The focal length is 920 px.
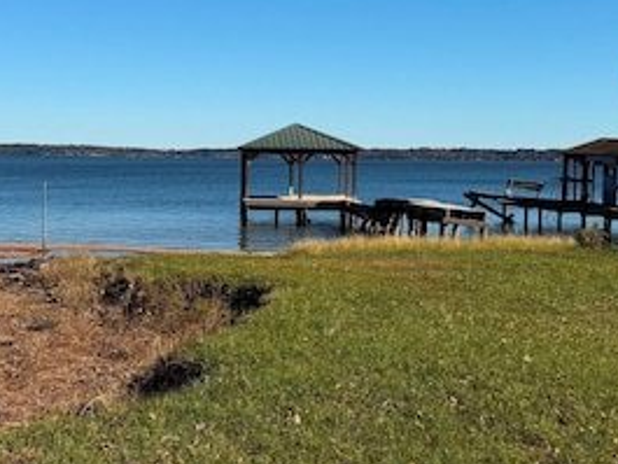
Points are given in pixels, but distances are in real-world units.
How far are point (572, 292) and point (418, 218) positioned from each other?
74.3ft

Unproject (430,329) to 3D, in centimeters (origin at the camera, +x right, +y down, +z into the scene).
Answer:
(149, 122, 1203)

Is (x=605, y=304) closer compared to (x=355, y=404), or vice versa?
(x=355, y=404)

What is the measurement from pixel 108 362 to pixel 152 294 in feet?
16.0

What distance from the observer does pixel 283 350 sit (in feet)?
35.3

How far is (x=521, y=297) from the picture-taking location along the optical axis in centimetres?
1511

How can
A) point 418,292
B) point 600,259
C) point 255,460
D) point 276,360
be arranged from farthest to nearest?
point 600,259 → point 418,292 → point 276,360 → point 255,460

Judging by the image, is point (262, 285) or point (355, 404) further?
point (262, 285)

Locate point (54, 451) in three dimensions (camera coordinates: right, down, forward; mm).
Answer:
(-2078, 1786, 7470)

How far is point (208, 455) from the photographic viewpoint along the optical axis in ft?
24.1

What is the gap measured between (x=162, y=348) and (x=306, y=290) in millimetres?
3252

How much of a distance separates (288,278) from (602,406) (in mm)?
9156

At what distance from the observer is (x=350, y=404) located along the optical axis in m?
8.66

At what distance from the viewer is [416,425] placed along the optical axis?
8.07m

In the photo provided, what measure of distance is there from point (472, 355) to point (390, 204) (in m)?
30.4

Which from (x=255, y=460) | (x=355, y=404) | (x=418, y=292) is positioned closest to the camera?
(x=255, y=460)

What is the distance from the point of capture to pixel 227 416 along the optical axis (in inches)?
328

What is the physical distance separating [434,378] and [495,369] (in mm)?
750

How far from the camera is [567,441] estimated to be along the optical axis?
306 inches

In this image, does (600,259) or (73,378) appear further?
(600,259)

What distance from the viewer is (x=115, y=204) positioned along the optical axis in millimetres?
72408

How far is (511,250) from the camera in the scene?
22582 millimetres

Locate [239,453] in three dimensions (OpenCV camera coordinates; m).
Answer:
(-0.57, 1.74, 7.39)
